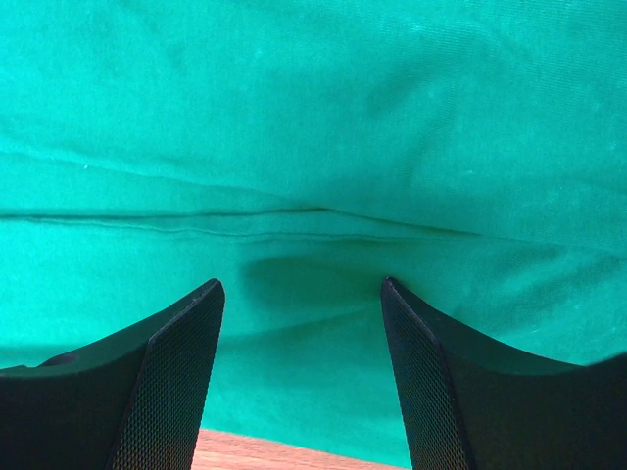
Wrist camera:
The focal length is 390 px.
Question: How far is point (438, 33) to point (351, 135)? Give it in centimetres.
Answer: 4.2

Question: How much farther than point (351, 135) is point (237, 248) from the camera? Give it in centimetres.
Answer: 2.3

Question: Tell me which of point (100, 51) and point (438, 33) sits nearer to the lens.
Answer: point (438, 33)

